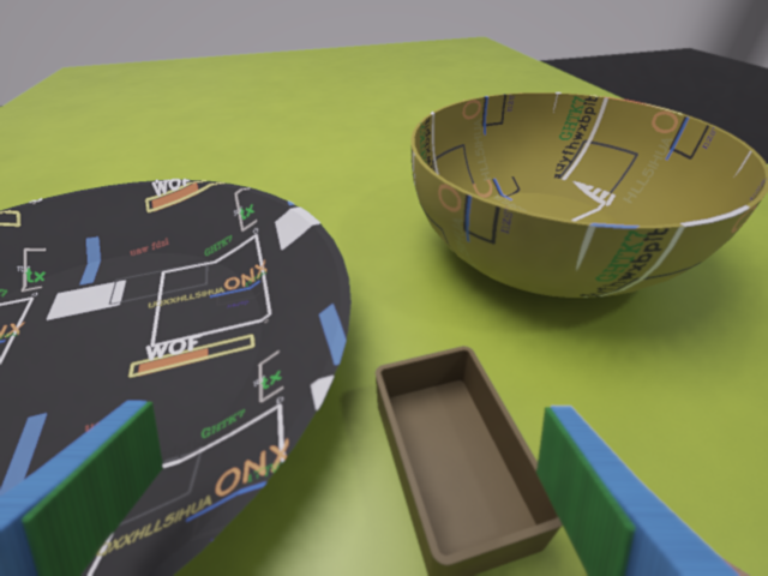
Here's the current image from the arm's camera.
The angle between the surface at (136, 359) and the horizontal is 0°.
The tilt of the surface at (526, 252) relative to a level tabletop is 81°.
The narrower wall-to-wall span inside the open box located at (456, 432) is 3.8 centimetres.
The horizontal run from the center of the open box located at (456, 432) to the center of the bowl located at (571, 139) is 16.1 centimetres.
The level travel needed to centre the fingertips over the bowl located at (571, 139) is 19.4 centimetres.
